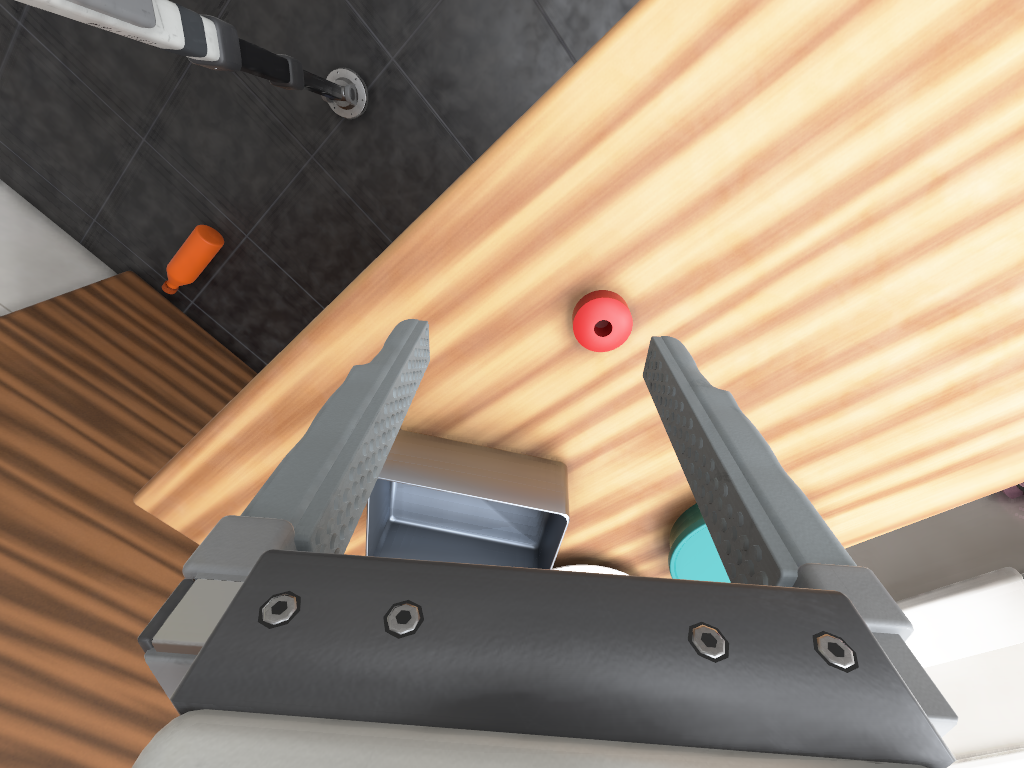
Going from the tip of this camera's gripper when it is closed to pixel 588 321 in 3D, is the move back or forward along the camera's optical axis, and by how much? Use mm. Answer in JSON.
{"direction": "forward", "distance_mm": 222}

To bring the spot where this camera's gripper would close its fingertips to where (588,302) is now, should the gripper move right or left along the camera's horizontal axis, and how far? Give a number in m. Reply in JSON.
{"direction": "right", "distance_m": 0.056}

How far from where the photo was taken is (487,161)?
0.356m

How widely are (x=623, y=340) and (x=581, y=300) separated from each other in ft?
0.169

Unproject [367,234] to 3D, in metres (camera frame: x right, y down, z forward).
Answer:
(-0.383, -0.396, 1.190)

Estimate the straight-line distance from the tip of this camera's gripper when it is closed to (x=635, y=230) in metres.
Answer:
0.252

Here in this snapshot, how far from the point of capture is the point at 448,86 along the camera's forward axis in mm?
1008

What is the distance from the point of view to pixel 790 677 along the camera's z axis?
0.051 meters

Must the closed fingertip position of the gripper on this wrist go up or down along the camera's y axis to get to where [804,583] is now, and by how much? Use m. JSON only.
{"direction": "down", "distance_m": 0.046}

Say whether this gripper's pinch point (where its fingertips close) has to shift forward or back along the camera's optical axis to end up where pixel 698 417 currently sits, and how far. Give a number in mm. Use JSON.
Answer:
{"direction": "back", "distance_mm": 51}

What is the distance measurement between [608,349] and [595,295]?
5.0 centimetres

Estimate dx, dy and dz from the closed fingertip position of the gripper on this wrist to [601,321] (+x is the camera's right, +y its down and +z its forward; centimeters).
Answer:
(7.2, -4.4, 24.2)

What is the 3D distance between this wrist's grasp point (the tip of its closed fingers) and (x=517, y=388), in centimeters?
29.3

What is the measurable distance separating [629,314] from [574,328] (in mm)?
48

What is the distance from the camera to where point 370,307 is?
0.426 meters

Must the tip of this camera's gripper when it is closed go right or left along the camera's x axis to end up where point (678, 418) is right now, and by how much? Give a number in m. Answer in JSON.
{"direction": "right", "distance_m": 0.038}

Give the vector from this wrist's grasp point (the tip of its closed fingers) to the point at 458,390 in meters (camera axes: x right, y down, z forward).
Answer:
(-0.065, 0.020, 0.299)

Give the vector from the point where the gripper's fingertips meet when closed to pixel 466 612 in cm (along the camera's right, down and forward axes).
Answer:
(-1.5, 4.2, -11.2)

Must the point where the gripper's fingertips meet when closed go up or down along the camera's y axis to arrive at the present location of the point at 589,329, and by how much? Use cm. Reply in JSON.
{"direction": "up", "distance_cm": 3.4}

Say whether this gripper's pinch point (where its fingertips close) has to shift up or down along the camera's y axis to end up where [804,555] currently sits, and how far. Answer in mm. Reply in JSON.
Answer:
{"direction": "down", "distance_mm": 43}
